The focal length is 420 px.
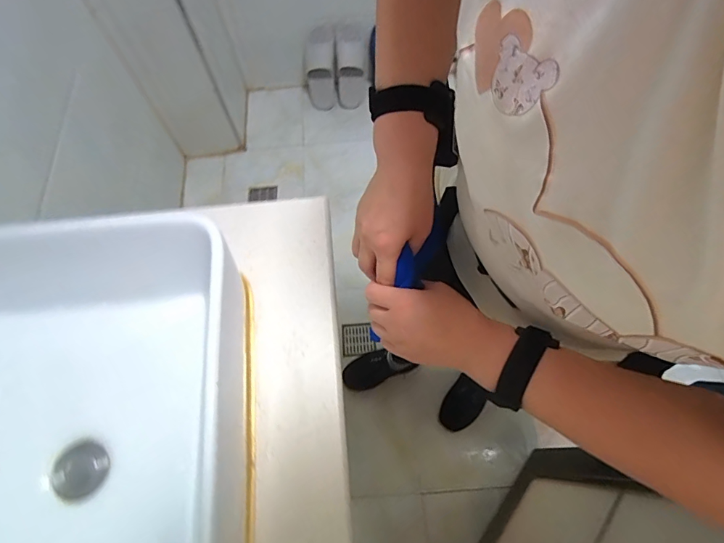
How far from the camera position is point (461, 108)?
24.4cm

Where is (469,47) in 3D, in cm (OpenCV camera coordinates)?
(5.7, -12.0, 22.6)

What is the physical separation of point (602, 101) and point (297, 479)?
1.490 ft

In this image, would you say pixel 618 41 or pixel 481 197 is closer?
pixel 618 41

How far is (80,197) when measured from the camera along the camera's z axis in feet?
4.287

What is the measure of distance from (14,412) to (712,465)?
0.657 m

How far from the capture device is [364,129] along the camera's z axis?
1.657 meters

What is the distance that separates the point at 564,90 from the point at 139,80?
1495 millimetres

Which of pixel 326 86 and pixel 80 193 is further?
pixel 326 86

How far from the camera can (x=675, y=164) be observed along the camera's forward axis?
16.2 cm

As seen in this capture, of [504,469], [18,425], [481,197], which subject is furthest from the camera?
[504,469]

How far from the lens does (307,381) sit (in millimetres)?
506

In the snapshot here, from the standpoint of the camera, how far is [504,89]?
20.5 centimetres

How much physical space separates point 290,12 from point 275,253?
4.278 ft

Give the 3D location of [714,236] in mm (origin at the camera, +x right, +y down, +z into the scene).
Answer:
(134, -13, 160)

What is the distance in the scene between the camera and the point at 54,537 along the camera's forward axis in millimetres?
443

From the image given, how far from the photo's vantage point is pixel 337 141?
165.2 cm

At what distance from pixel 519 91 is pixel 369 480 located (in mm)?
1168

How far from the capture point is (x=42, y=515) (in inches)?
17.89

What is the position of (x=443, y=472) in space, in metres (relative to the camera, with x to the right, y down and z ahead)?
(0.229, 0.564, 1.186)

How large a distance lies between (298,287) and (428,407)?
2.765 ft

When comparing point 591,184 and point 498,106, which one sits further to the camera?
point 498,106

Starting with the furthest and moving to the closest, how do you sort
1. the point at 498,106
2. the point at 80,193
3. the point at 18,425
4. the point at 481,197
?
the point at 80,193, the point at 18,425, the point at 481,197, the point at 498,106
